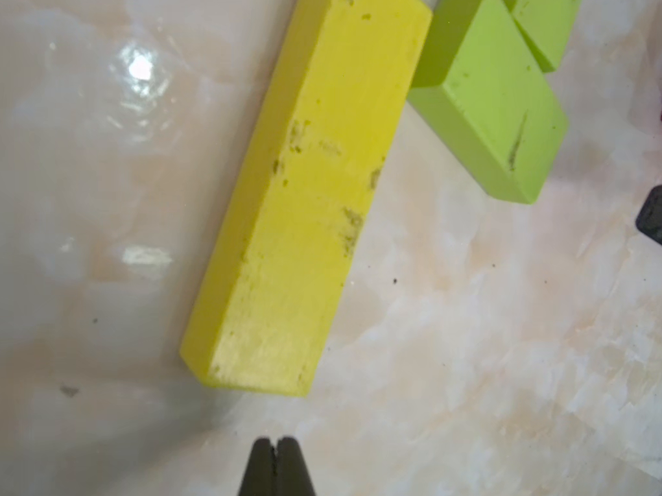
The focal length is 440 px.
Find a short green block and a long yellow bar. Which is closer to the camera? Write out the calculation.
Short green block: pixel (480, 93), depth ≈ 11.3 cm
Long yellow bar: pixel (268, 299), depth ≈ 8.7 cm
Compare the depths: 8.7 < 11.3
Answer: long yellow bar
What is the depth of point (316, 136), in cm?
8.6
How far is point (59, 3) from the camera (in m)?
0.073
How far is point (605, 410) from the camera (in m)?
0.248
